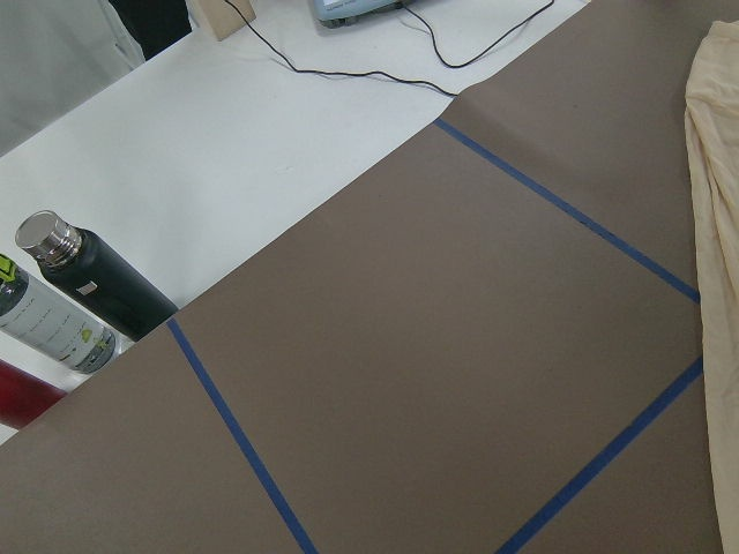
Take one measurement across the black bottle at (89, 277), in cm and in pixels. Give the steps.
Actual size ≈ 6.6 cm
Opposite edges: (72, 297), (113, 250)
Size in pixels = √((113 - 72)² + (297 - 250)²) = 62 px
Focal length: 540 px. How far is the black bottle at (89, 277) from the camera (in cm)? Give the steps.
Distance = focal length × actual size / size in pixels = 540 × 6.6 / 62 = 57.5 cm
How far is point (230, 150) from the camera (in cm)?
89.4
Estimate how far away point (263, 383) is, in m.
0.537
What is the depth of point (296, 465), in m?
0.486
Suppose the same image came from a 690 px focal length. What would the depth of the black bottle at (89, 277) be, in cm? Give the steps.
Distance = focal length × actual size / size in pixels = 690 × 6.6 / 62 = 73.5 cm
